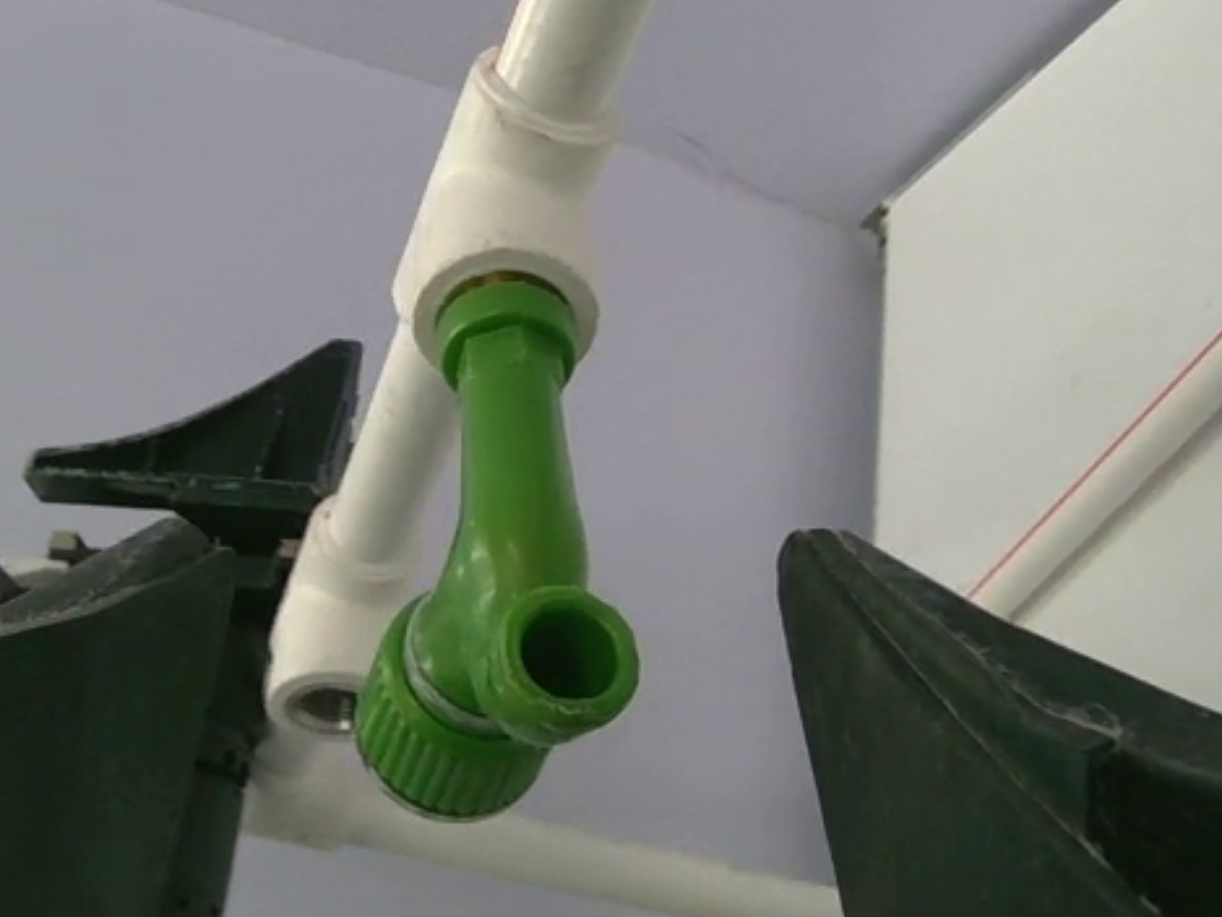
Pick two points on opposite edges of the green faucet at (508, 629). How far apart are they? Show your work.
True span ≈ 8.9 cm
Endpoints: (467, 818), (572, 345)
Apparent span = √((572 − 467)² + (818 − 345)²) = 485 px
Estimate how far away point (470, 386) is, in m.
0.209
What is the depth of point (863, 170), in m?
0.877
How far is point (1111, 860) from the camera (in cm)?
6.8
